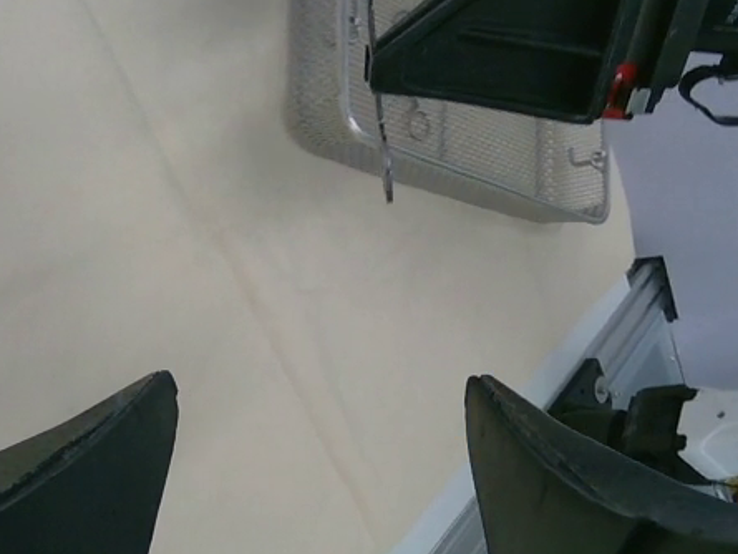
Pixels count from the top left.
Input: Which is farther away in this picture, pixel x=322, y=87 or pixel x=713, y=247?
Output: pixel x=713, y=247
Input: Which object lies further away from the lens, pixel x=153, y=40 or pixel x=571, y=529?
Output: pixel x=153, y=40
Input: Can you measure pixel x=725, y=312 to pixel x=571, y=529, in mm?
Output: around 868 mm
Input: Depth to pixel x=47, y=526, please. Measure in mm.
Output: around 82 mm
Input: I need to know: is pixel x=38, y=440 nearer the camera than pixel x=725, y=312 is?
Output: yes
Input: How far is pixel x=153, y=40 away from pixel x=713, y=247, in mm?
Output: around 696 mm
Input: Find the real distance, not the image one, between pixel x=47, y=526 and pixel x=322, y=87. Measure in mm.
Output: around 386 mm
